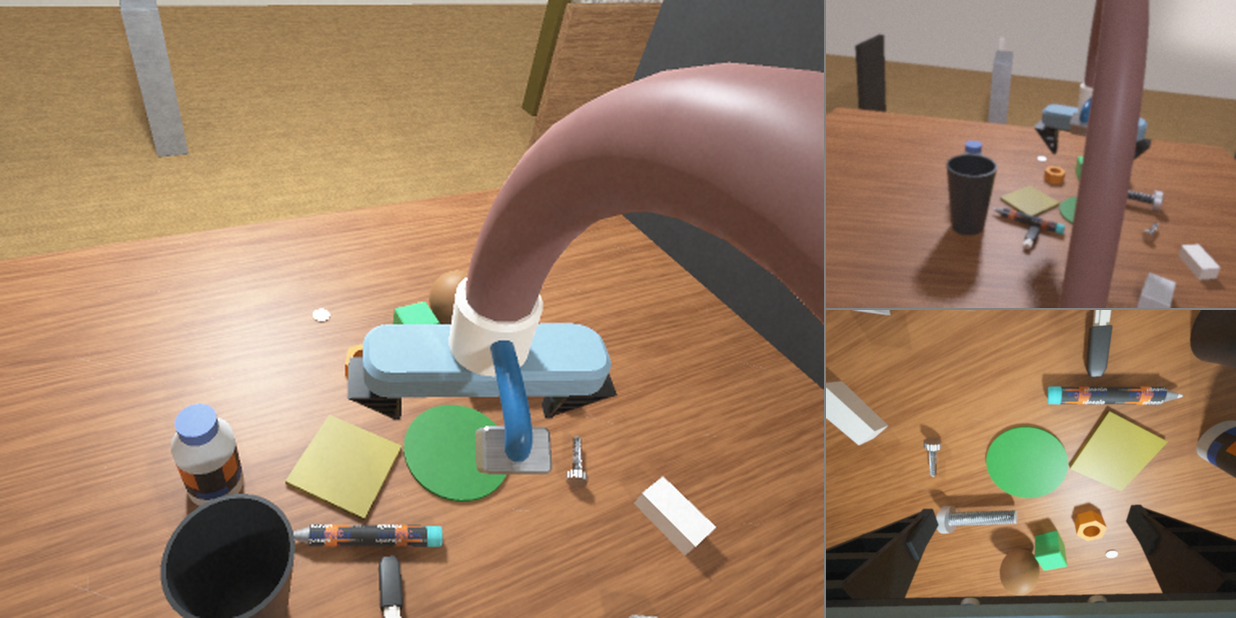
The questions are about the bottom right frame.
<question>Check whether the end effector's approach axis comes within 4 centimetres of the marker. Return a boolean.</question>
<answer>false</answer>
<question>Please report the up or down distance, in the wrist camera image, between the gripper's pointing line and the cube at (x=1050, y=551). Don't use digits.</question>
<answer>down: sixteen centimetres</answer>
<question>Fingertips to the bolt at (x=932, y=447), what's the distance? Don't use digits.</question>
<answer>sixteen centimetres</answer>
<question>Is the cube at (x=1050, y=551) left or right of the gripper, and by how much? Don't use digits.</question>
<answer>right: three centimetres</answer>
<question>how far ahead of the gripper tips is the marker along its axis
Don't use digits.</question>
<answer>ten centimetres</answer>
<question>how far do the fingers have to go forward to get to the cube at (x=1050, y=551)
Don't use digits.</question>
<answer>ten centimetres</answer>
